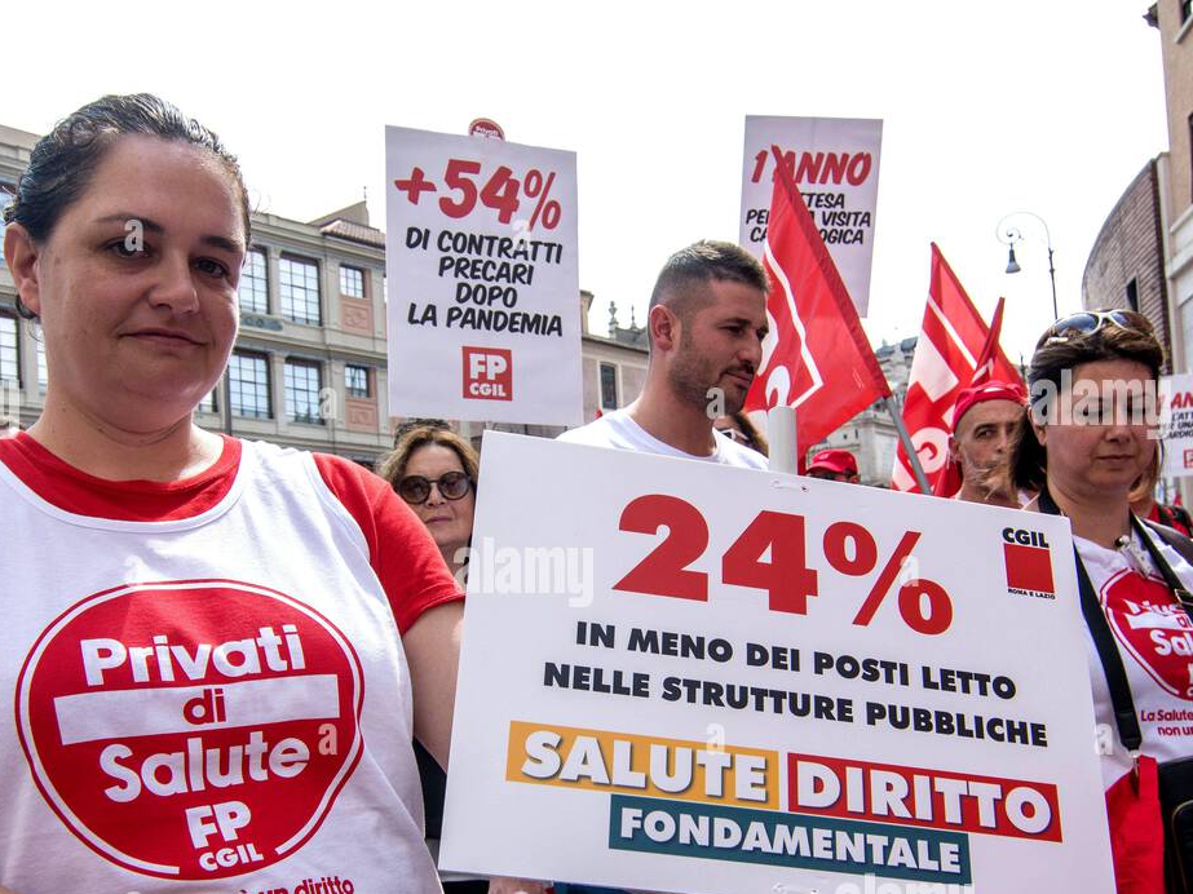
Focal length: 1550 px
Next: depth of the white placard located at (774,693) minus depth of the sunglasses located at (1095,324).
Close to -0.93 m.
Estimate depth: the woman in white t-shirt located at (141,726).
Its depth is about 1.20 m.
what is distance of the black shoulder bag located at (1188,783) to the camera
I'd say 1.95 m.
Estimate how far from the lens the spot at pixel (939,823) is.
It's about 1.30 m away.
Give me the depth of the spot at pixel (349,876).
Approximately 1.25 m.
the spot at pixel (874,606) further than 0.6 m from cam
Yes
